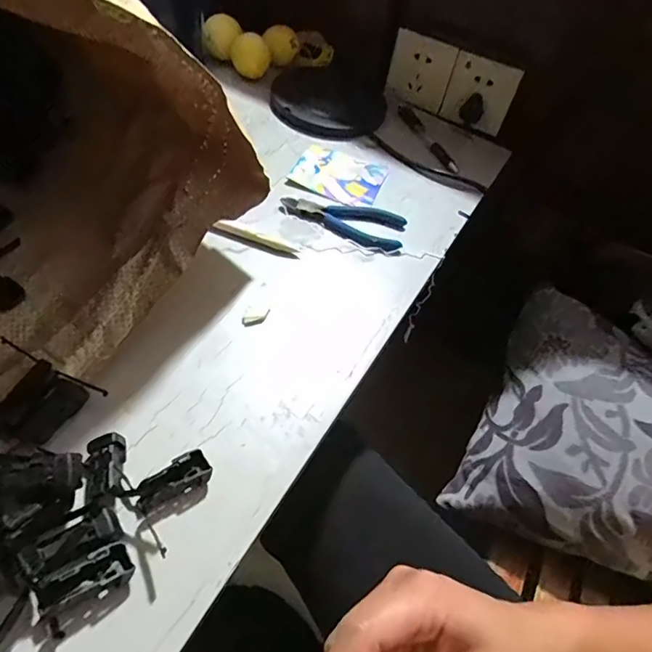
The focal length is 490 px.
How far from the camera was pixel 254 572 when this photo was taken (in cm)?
65.0

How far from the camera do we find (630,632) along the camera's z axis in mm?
266

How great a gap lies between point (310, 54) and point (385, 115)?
14.3 centimetres

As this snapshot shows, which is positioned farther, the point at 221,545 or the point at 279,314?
the point at 279,314

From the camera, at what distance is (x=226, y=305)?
41.8 centimetres

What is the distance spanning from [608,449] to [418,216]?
12.55 inches

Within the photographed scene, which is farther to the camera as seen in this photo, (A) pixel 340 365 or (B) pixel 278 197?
(B) pixel 278 197

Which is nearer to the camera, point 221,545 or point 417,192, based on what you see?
point 221,545

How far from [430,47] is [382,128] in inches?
4.71

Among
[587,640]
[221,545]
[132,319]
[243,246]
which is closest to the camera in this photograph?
[587,640]

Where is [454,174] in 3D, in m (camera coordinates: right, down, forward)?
(0.152, -0.179, 0.583)

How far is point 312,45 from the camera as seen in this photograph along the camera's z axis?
71.7cm

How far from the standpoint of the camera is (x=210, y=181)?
0.418m

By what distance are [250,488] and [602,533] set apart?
404 mm

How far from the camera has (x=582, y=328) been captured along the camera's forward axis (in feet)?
2.113

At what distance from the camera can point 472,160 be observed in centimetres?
63.0

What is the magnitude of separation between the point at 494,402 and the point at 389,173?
312mm

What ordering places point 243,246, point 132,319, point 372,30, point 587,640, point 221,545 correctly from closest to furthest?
point 587,640 < point 221,545 < point 132,319 < point 243,246 < point 372,30

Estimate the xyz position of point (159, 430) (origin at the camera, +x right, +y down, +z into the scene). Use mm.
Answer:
(-116, 73, 341)

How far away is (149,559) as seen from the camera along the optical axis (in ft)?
0.958

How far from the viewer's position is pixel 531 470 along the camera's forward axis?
53.8 cm

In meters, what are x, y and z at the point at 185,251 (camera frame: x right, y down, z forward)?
(-0.108, -0.057, 0.378)

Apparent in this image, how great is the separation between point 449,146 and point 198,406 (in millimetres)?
460
